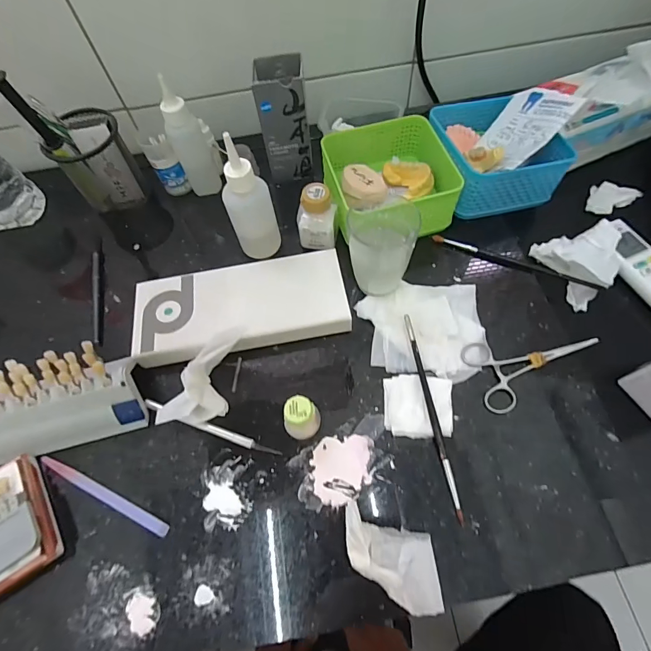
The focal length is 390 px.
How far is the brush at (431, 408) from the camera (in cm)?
35.3
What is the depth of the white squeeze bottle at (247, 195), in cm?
39.8
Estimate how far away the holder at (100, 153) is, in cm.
48.6
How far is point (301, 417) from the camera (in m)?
0.330
